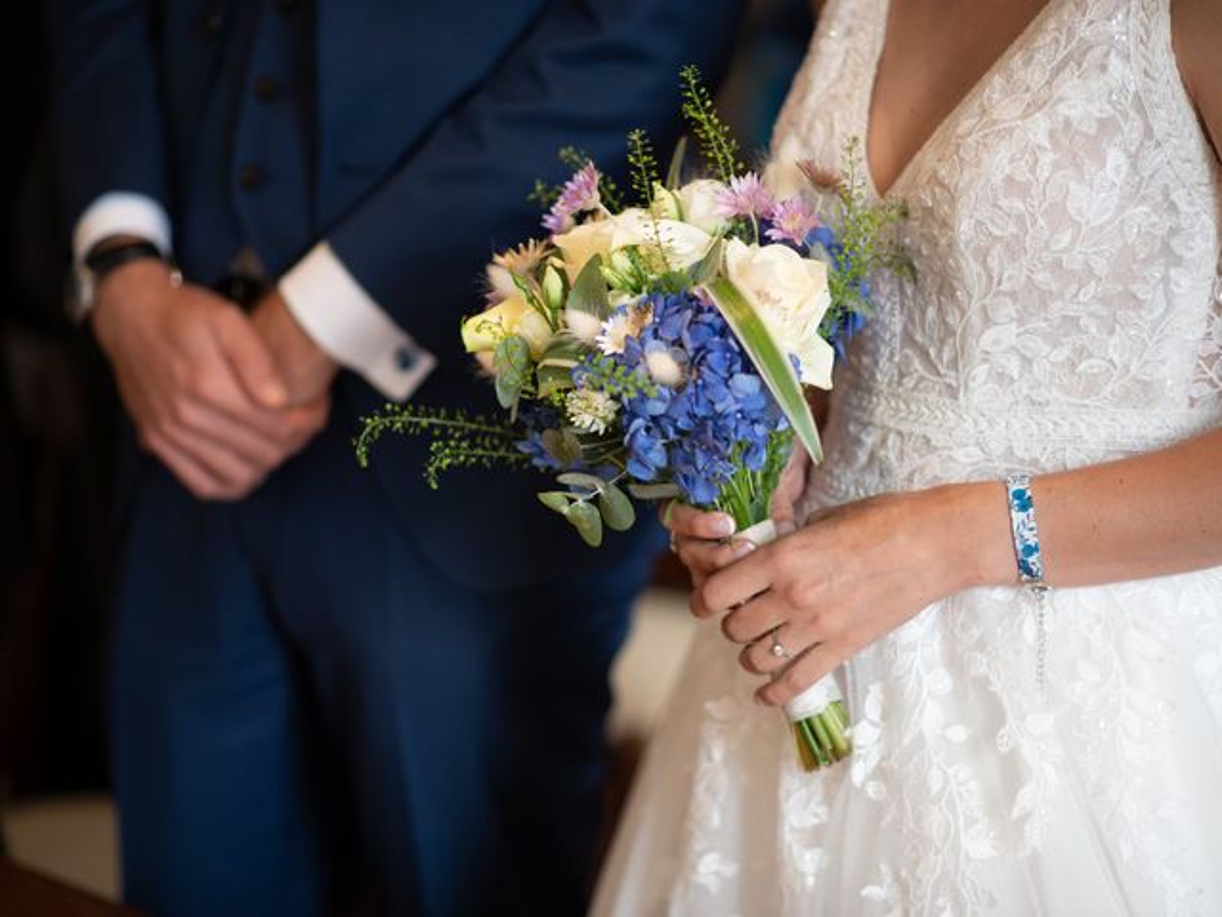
estimated 3D distance, the silver bracelet at (1030,562) to the bouquet stem wrap at (814,700): 13.0 centimetres
closer: the point at (115,149) or the bridal bouquet: the bridal bouquet
the white dress shirt cuff at (354,325) camera distance: 132.3 centimetres
larger camera distance the bouquet stem wrap or the wristwatch: the wristwatch
the silver bracelet camera range: 105.5 centimetres
the point at (1148,493) depth value: 103.8 centimetres
d(the wristwatch at (107,266), the white dress shirt cuff at (354,325)): 20.6 centimetres
